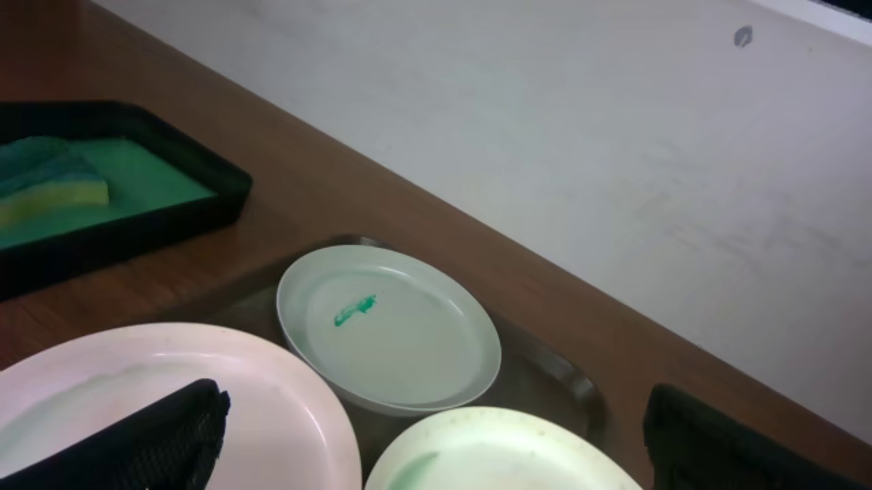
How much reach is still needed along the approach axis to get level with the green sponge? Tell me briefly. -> The green sponge is 25.2 cm ahead.
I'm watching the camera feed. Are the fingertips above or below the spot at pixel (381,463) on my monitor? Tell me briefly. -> The fingertips appear above the spot at pixel (381,463) in the image.
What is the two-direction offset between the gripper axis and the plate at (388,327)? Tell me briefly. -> Go 3.9 cm to the left and 15.3 cm down.
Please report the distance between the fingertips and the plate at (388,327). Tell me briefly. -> Approximately 29.2 cm.
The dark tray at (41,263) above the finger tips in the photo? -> Yes.
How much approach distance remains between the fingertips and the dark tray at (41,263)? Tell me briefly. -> 16.8 cm ahead.
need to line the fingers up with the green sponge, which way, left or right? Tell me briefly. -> Going by the photo, left.
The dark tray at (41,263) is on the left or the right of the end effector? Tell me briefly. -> The dark tray at (41,263)? left.
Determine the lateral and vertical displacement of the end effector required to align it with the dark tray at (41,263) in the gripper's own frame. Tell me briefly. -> Shift 24.4 cm to the left and 5.3 cm down.
